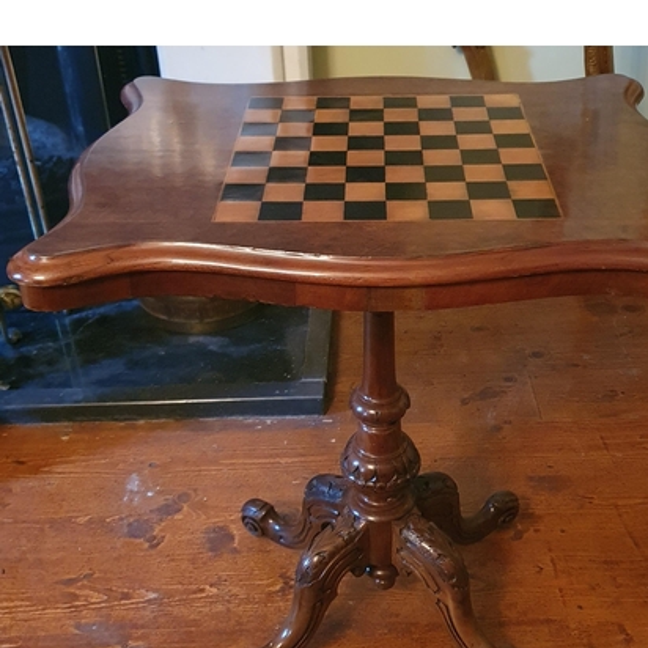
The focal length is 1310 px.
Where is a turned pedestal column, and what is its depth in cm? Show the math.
Pixel: (379, 533)
Opposite edges: (379, 587), (382, 313)
Size in the image = √((382 - 379)² + (587 - 313)²) = 274 px
Real size ≈ 36.5 cm
Distance = focal length · real size / size in the image = 1310 · 36.5 / 274 = 174.5 cm
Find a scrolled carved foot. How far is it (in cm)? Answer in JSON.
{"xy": [461, 614], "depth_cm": 173.8}
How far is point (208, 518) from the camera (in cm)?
202.5
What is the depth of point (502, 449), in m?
2.180
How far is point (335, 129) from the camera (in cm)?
167.2
